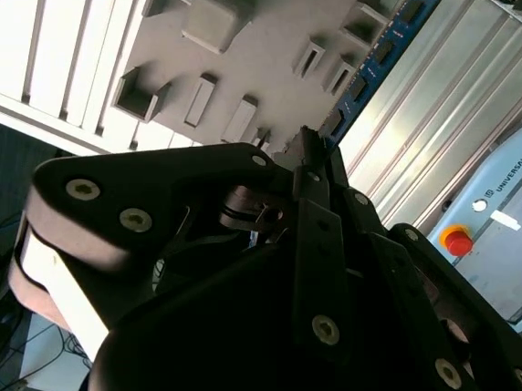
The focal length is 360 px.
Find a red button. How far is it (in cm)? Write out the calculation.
Position in the image: (458, 242)
Opposite edges: (448, 234), (467, 252)
Apparent size = √((467 - 448)² + (252 - 234)²) = 26 px
Actual size ≈ 3.0 cm
Depth = focal length × actual size / apparent size = 360 × 3.0 / 26 = 41.5 cm
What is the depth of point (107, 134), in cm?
40.8
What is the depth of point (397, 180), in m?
0.435
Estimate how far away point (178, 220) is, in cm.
9.6
